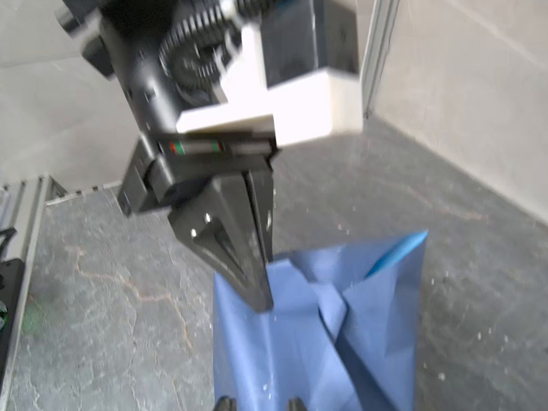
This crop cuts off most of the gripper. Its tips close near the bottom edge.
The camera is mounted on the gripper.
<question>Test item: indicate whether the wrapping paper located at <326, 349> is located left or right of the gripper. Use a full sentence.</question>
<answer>Horizontally, the wrapping paper located at <326, 349> is offset from the gripper to the right.</answer>
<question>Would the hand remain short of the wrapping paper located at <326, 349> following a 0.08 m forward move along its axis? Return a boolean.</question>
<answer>False</answer>
